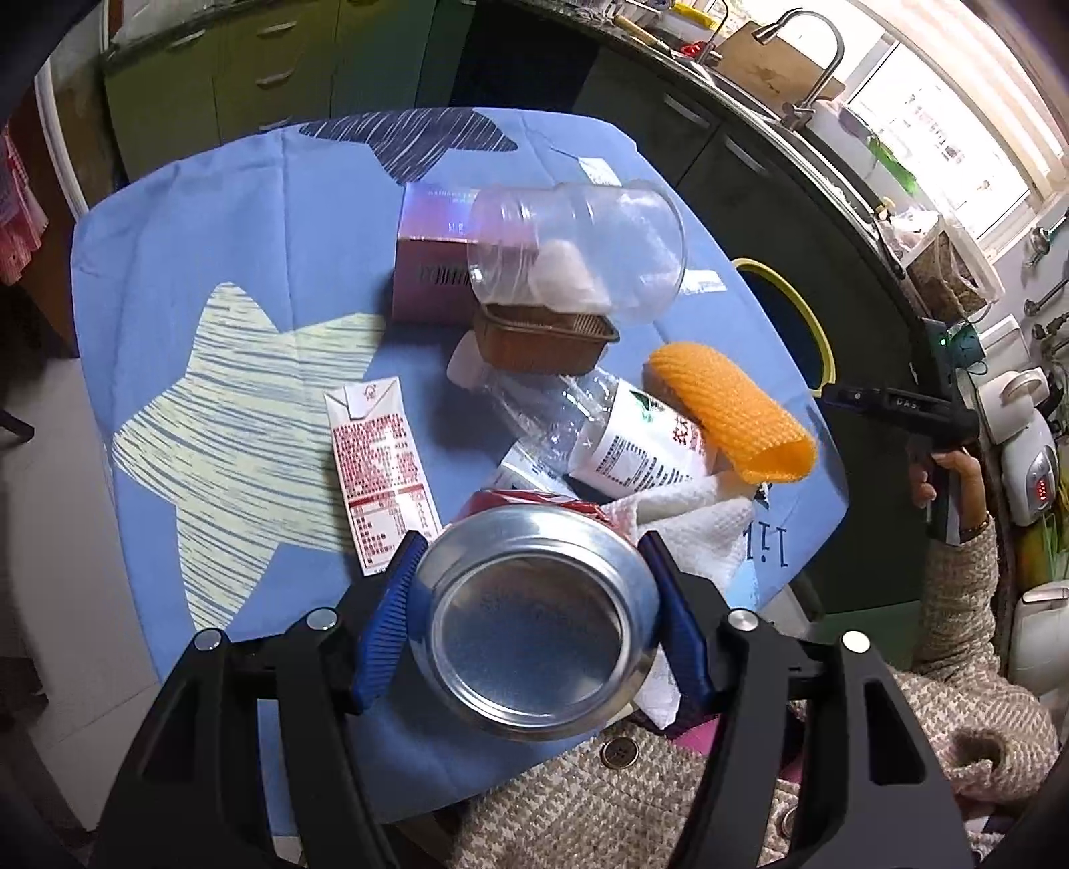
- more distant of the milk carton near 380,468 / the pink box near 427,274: the pink box
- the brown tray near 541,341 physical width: 3 cm
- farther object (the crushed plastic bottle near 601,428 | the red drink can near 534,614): the crushed plastic bottle
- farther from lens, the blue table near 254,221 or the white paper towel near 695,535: the blue table
